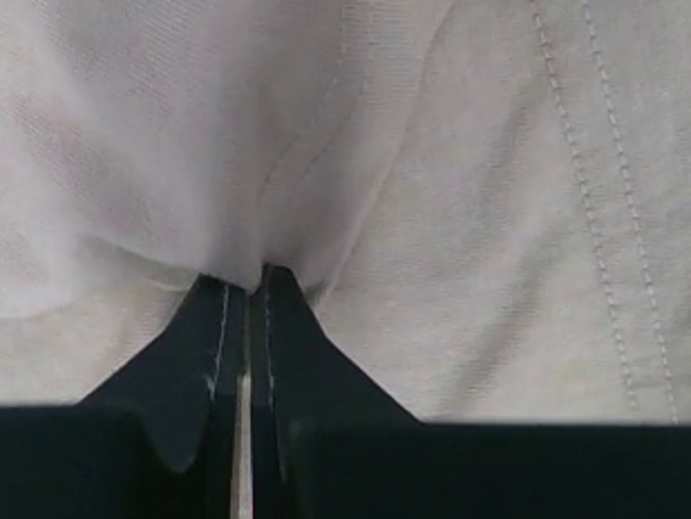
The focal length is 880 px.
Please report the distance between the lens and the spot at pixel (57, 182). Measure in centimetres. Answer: about 14.4 centimetres
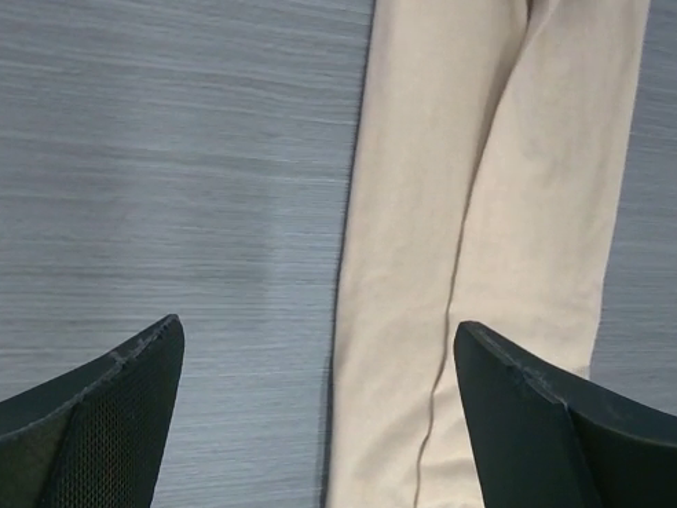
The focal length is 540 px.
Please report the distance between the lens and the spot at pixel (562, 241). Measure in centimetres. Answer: about 38.4 centimetres
